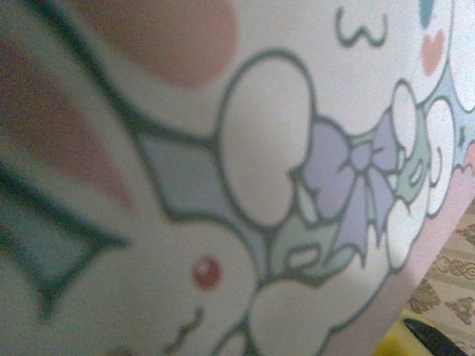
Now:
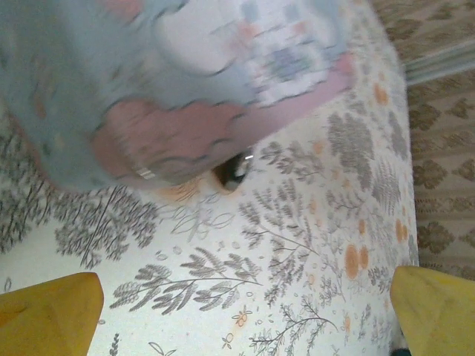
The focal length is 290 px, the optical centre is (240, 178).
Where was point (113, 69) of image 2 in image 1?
moved
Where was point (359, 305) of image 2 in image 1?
out of view
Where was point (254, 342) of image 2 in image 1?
out of view
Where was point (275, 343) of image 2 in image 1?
out of view
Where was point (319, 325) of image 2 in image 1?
out of view
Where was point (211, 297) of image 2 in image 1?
out of view
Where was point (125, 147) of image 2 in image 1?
moved
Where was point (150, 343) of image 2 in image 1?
out of view
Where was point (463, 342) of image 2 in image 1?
on the gripper
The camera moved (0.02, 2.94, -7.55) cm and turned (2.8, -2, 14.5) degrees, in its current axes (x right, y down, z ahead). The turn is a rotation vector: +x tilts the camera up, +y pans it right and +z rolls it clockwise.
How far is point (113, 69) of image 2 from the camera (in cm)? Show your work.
Match in image 1: it moved, so can't triangulate
Estimated depth ~ 6.8 cm
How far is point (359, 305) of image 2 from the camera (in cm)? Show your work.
Match in image 1: out of view, so can't triangulate
Estimated depth ~ 34.1 cm
